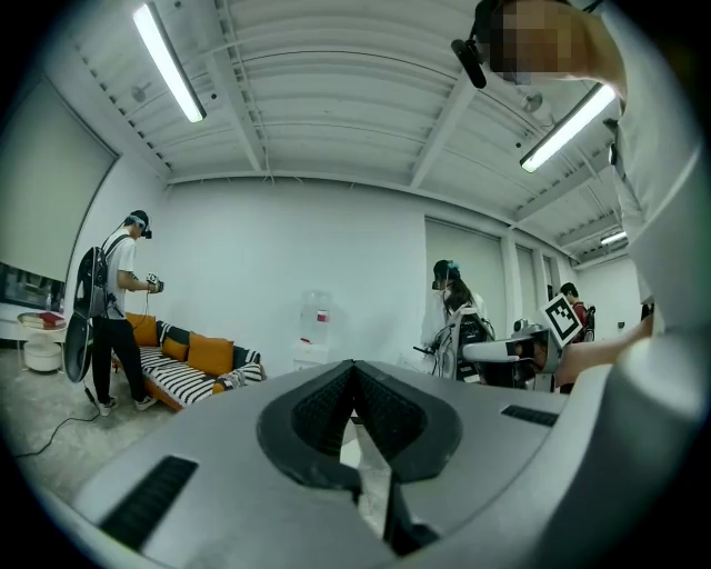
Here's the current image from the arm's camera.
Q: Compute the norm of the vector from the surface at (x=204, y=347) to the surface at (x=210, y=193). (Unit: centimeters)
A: My estimate is 212.8 centimeters.
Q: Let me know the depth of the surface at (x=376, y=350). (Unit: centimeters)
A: Approximately 161.1 centimeters.
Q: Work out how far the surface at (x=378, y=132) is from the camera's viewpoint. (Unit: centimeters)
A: Maybe 138.0 centimeters.
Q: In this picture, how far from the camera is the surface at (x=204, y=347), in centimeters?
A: Maybe 126.1 centimeters.
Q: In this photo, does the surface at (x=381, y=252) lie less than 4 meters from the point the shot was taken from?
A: yes
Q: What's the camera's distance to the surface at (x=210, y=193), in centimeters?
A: Around 186.2 centimeters.
